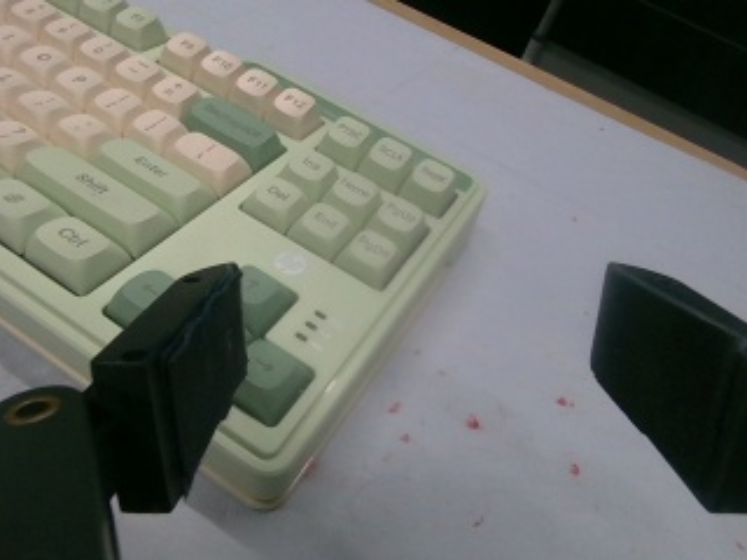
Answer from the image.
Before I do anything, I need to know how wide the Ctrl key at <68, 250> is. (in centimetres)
approx. 2.2 centimetres
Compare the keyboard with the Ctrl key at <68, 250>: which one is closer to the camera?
the Ctrl key
